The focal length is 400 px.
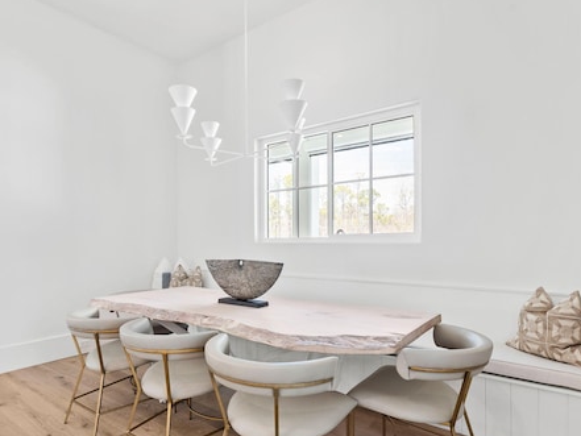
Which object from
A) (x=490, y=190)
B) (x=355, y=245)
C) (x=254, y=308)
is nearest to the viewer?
(x=254, y=308)

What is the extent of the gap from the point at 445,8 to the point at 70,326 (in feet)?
10.2

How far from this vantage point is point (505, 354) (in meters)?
2.10

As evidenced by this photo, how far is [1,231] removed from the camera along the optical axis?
3.16 m

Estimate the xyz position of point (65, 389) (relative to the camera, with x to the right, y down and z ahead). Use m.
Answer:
(-1.64, 1.24, 2.73)

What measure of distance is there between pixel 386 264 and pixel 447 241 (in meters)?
0.47

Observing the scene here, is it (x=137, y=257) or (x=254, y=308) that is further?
(x=137, y=257)

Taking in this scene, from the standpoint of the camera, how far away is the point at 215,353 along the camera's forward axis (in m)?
1.44

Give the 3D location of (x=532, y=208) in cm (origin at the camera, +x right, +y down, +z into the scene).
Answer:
(145, -5, 246)

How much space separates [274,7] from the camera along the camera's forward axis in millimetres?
3659

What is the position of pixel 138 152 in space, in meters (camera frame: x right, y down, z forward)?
(-1.64, -0.70, 4.26)

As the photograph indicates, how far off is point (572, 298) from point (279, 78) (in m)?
2.87

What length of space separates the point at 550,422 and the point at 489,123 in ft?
5.73

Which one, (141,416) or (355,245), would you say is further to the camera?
(355,245)

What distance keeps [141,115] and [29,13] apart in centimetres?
125

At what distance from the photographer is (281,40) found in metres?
3.78

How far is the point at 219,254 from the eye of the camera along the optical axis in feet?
13.6

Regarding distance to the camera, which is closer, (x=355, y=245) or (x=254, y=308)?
(x=254, y=308)

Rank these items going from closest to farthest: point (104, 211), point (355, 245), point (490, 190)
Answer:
point (490, 190) → point (355, 245) → point (104, 211)

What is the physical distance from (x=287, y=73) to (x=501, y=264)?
2.41 metres

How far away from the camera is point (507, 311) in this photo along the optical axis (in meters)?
2.46

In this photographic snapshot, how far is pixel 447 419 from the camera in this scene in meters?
1.51

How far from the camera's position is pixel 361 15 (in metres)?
3.27
